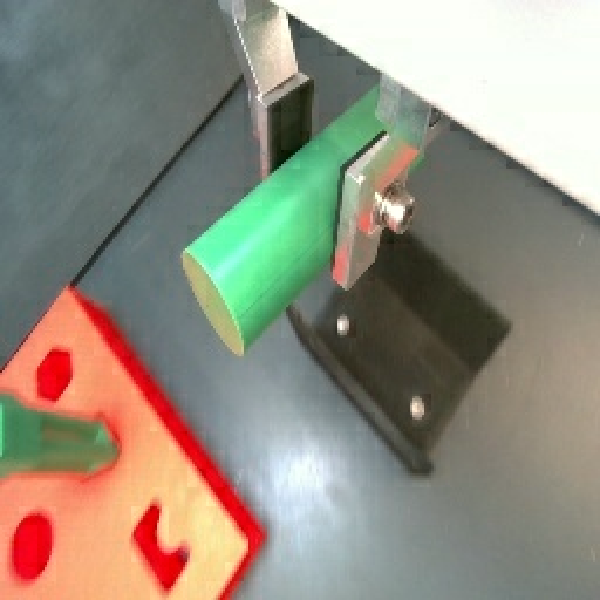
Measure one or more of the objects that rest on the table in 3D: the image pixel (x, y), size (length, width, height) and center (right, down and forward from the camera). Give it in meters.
1. black metal bracket: [406, 343]; [0.116, 0.107, 0.064]; [0.073, 0.019, 0.278] m

